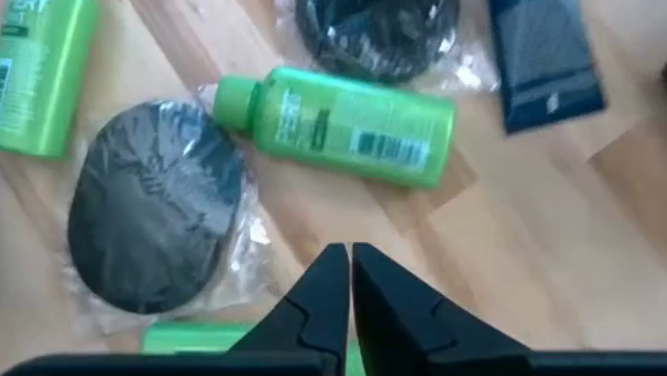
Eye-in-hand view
**Tell me the distance from the viewpoint to the wrapped dark disc @ (157,207).**
19.4 centimetres

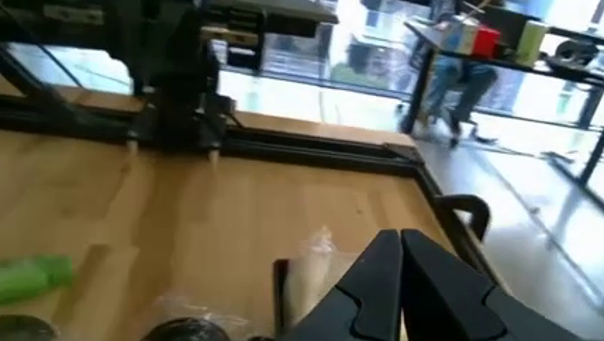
**Tell me the distance from the viewpoint to the spot at (525,89).**
362.4 centimetres

